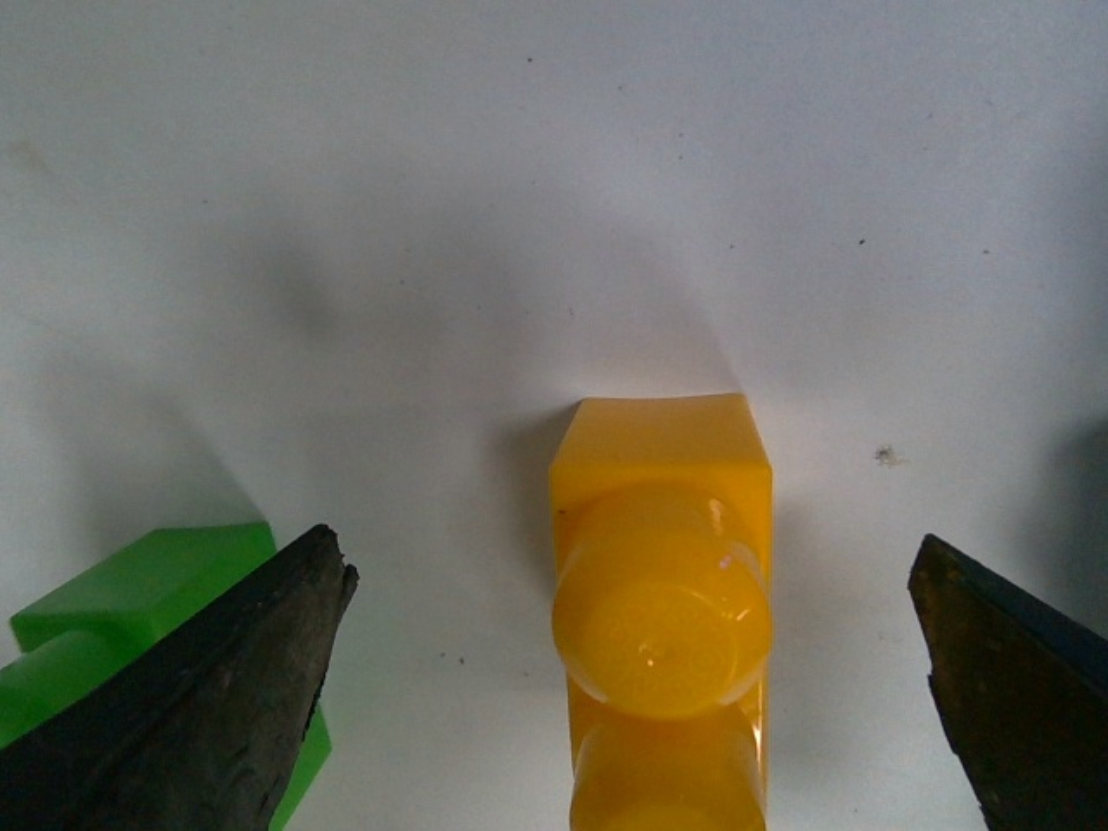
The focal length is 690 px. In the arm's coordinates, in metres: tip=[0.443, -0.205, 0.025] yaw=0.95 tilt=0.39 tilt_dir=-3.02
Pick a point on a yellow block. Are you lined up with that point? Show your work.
Yellow block: at (660, 480)
Spot straight below the gripper: (614, 570)
Error right in the picture: about 0.006 m
Error up in the picture: about 0.015 m
Picture right, in the arm's axes = (cos(yaw), sin(yaw)) = (cos(0.95), sin(0.95)) = (0.582, 0.813)
Picture up, in the arm's axes = (-sin(yaw), cos(yaw)) = (-0.813, 0.582)
Move = error right * picture right + error up * picture up = 0.006 * (0.582, 0.813) + 0.015 * (-0.813, 0.582) = (-0.009, 0.014) m
Goal = tip + move = (0.443, -0.205) + (-0.009, 0.014) = (0.434, -0.191) m
Length of the move = sqrt((-0.009)^2 + 0.014^2) = 0.017 m
Lined up (within 0.02 m)? 0.017 < 0.02, so yes
